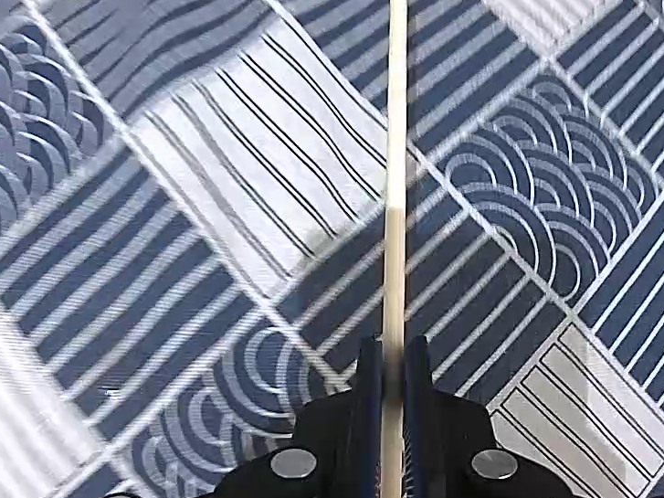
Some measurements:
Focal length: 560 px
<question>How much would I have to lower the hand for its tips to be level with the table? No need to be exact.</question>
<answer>5 cm.</answer>
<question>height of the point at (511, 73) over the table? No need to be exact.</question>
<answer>0 cm.</answer>
